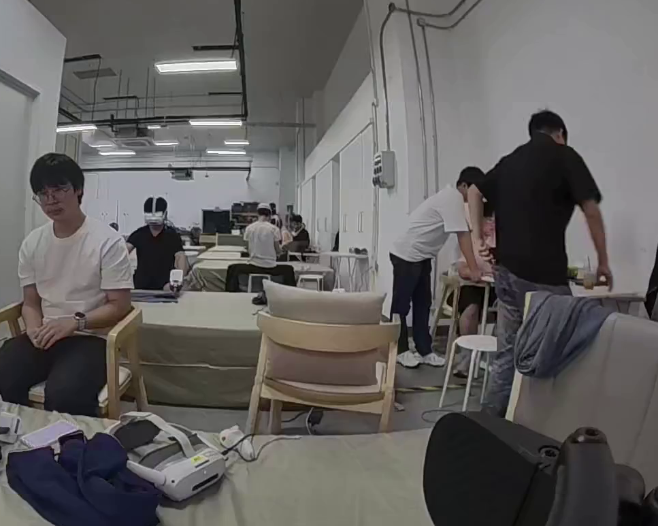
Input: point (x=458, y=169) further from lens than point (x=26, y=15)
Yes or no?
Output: yes
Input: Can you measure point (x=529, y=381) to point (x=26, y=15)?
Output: 13.4 ft
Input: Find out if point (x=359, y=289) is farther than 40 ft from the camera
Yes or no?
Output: no
